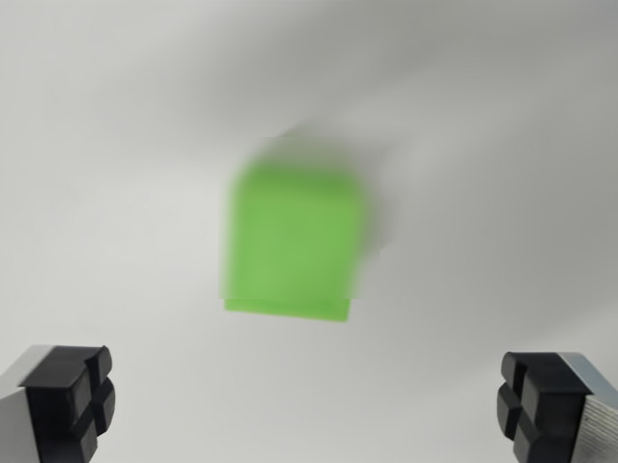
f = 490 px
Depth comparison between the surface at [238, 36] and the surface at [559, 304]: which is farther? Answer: The surface at [559, 304]
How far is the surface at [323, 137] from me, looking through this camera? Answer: About 24.2 cm
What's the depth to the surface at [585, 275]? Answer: About 26.1 cm
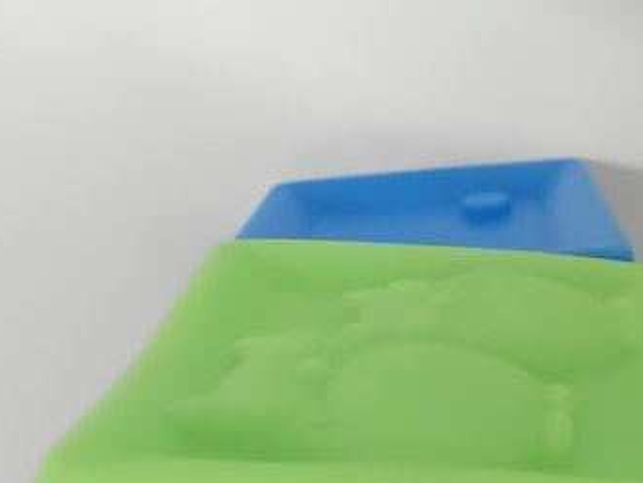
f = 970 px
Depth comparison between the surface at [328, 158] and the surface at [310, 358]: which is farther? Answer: The surface at [328, 158]
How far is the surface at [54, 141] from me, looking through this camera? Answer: About 17.5 cm
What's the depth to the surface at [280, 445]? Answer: About 7.8 cm
